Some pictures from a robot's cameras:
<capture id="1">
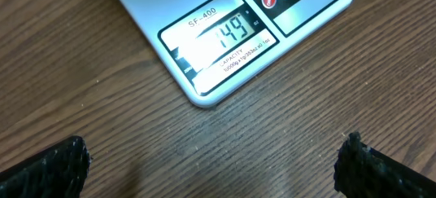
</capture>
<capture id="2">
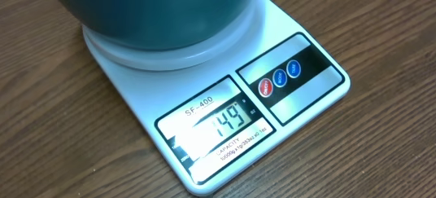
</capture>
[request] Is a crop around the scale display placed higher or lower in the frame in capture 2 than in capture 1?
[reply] lower
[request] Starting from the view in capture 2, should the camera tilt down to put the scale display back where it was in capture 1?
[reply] yes
